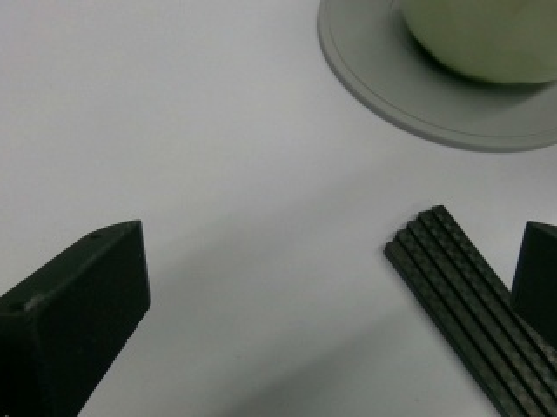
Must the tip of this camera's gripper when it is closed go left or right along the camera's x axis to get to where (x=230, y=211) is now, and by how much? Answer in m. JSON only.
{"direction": "left", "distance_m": 0.035}

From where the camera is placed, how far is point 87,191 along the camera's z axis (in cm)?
16.5

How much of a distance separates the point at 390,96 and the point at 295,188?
0.07 meters

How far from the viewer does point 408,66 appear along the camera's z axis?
18.6cm

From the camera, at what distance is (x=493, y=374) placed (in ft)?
0.41

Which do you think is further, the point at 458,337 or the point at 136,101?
the point at 136,101

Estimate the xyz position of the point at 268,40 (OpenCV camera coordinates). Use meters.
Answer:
(-0.005, -0.090, 0.202)

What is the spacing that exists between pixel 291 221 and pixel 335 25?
115 millimetres

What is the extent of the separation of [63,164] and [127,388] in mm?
101

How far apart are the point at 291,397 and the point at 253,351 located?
0.02 metres

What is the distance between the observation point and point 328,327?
13.8 cm

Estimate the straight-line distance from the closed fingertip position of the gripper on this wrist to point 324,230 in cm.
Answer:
4.1

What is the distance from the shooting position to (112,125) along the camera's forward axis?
180 mm

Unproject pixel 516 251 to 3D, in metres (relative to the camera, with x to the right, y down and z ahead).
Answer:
(0.097, 0.017, 0.149)

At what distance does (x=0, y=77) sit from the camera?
0.19 m

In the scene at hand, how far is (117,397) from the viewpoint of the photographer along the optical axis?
13.0 centimetres

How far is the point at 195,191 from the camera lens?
0.16 meters

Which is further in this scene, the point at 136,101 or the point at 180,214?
the point at 136,101

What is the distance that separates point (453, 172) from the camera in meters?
0.17

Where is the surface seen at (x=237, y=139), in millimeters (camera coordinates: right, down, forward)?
(-18, -32, 174)

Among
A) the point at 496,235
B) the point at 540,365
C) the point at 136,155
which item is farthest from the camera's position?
the point at 136,155

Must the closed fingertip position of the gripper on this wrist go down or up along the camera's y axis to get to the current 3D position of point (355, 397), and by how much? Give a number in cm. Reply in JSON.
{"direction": "down", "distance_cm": 5.7}

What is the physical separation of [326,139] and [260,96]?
1.59 inches

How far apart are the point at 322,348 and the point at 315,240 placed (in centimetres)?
4.1

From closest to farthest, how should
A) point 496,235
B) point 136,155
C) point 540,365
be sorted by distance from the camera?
1. point 540,365
2. point 496,235
3. point 136,155

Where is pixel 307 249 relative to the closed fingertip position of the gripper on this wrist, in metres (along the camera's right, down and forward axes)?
(-0.003, 0.009, 0.038)
